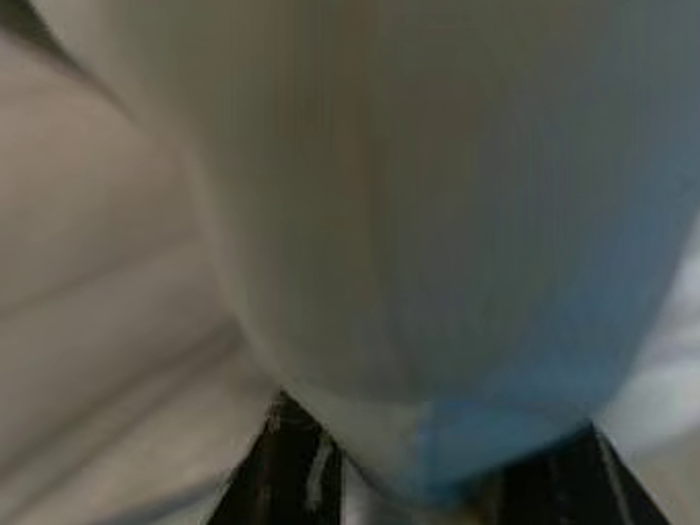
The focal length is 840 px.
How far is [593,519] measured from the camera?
79 mm

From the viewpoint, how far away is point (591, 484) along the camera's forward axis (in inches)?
3.24

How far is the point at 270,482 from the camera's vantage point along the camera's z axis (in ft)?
0.270

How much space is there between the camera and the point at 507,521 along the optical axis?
87mm

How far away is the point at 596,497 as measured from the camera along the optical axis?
0.081m

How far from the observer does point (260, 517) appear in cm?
7.9

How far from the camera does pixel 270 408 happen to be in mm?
89

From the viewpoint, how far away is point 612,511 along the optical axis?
0.080 m
